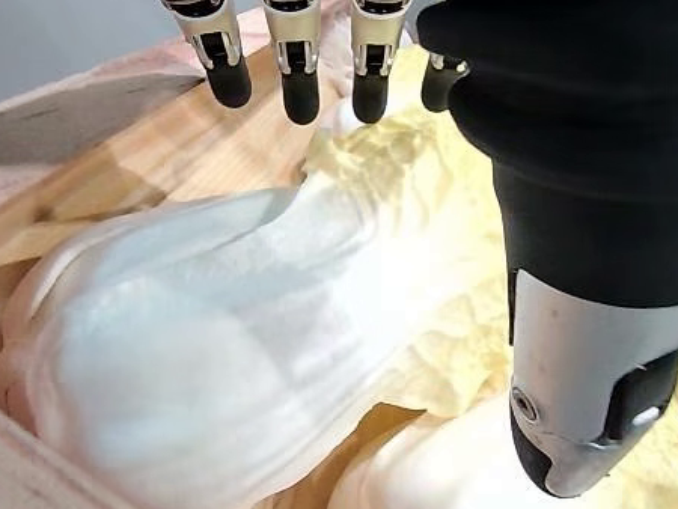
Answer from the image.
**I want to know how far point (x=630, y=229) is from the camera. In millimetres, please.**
It's 66 millimetres away.

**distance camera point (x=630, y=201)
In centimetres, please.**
About 6.1 centimetres from the camera.

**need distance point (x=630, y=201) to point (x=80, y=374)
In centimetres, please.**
It comes to 11.6 centimetres.

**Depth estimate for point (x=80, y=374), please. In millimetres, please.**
Roughly 110 millimetres.

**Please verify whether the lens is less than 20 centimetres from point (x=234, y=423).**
Yes.

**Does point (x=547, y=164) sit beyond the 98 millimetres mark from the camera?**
No.

